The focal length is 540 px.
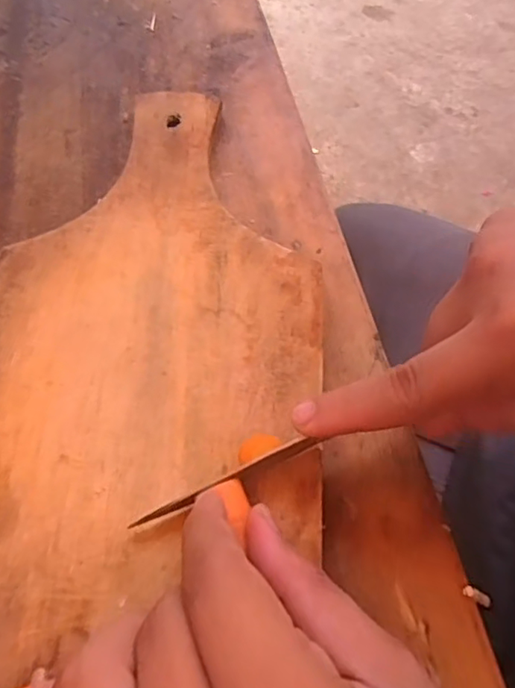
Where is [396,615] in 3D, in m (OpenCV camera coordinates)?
(0.051, 0.093, 0.232)

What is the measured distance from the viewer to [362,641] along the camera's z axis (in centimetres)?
18.5

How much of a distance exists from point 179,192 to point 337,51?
1287 mm

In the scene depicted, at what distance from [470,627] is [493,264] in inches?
5.17

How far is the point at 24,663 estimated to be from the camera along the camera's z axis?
0.731 feet

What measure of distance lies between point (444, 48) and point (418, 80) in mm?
137

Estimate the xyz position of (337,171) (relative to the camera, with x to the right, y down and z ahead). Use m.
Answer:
(0.188, -0.414, 1.217)

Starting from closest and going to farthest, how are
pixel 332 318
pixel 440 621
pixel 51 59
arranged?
1. pixel 440 621
2. pixel 332 318
3. pixel 51 59

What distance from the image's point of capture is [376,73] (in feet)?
4.21

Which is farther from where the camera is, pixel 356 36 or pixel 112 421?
pixel 356 36

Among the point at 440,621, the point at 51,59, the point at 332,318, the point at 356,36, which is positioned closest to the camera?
the point at 440,621

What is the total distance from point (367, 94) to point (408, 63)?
0.15 meters

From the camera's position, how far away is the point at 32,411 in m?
0.25

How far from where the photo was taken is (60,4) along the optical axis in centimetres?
35.4

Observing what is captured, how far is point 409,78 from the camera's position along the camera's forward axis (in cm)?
127.1

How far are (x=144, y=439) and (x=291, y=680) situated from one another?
121 mm

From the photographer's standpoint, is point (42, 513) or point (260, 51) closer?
point (42, 513)

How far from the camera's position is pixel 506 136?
1201mm

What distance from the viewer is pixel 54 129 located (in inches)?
12.52

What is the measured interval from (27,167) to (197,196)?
112 millimetres

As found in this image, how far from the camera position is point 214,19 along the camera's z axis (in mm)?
341

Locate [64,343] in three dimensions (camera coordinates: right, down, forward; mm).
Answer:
(-88, -5, 258)

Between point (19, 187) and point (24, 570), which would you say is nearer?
point (24, 570)
